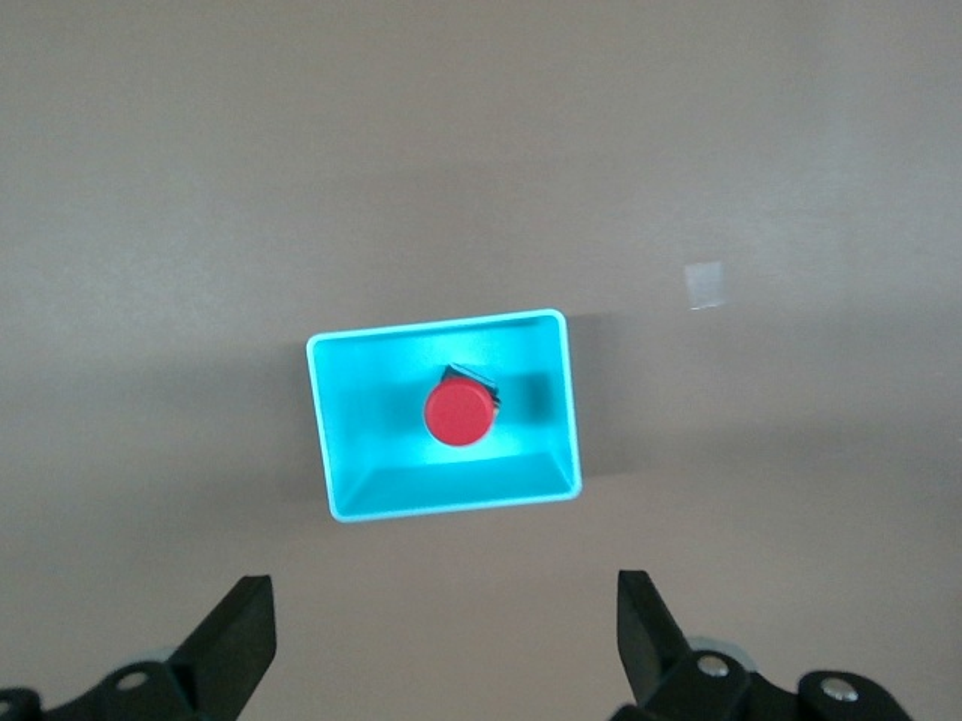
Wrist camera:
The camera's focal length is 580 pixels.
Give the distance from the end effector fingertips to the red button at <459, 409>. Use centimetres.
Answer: 16.8
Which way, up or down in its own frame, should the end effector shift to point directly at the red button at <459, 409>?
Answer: up
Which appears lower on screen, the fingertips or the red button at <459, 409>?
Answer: the fingertips
